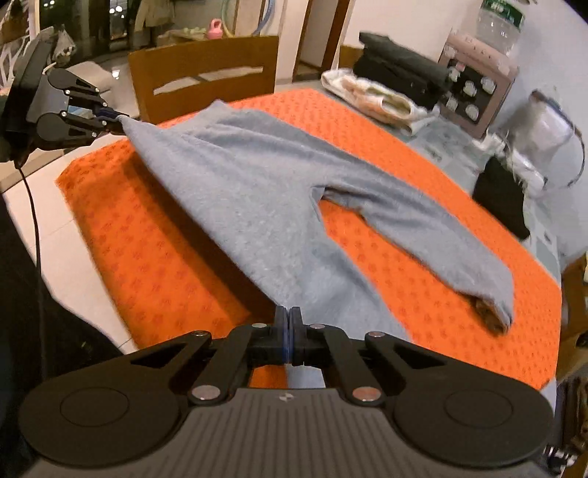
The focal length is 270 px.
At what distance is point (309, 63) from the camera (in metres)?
3.232

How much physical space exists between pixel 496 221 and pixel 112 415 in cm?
61.9

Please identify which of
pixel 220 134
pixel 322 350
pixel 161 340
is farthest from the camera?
pixel 220 134

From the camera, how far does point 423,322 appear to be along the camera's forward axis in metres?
0.280

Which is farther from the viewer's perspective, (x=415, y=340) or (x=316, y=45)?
(x=316, y=45)

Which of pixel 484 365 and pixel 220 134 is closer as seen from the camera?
pixel 484 365

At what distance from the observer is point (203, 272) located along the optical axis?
0.269m

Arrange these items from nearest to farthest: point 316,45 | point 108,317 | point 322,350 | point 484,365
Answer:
point 322,350 < point 484,365 < point 108,317 < point 316,45

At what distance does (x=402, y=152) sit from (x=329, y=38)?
136.45 inches

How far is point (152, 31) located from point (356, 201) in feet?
16.287

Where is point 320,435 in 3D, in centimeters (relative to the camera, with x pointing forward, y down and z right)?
(4.4, 3.6, 0.6)

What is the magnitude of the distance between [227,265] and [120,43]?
5.115 metres

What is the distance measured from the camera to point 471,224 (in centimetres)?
41.5

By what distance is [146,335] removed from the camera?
222 millimetres

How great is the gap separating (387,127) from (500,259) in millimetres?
394

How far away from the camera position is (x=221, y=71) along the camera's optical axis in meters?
0.587

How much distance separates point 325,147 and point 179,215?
9.36 inches

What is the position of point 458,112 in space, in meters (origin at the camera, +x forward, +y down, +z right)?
(0.755, -0.487, 0.604)

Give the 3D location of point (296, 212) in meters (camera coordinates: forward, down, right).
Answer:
(0.283, -0.037, 0.008)

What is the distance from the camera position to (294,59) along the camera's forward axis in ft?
8.278

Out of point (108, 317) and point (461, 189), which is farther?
point (108, 317)

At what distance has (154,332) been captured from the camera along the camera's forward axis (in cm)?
22.5

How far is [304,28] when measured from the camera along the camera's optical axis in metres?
2.272
